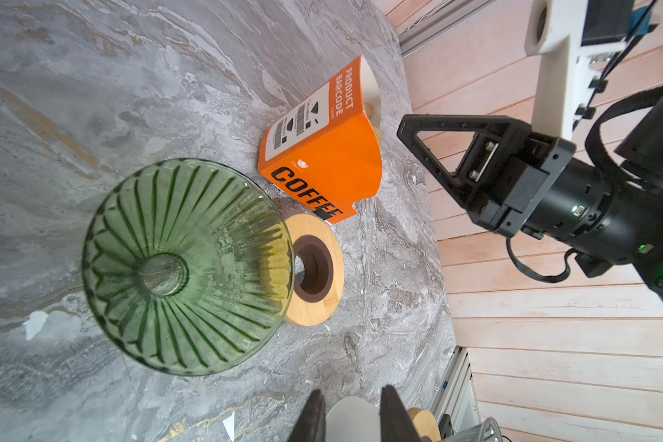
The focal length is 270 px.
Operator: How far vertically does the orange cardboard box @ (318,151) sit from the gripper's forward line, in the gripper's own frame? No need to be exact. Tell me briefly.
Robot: Roughly 54 mm up.
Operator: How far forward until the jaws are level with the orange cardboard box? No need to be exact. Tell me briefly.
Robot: That'd be 170 mm.
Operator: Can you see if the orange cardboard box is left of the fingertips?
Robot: Yes
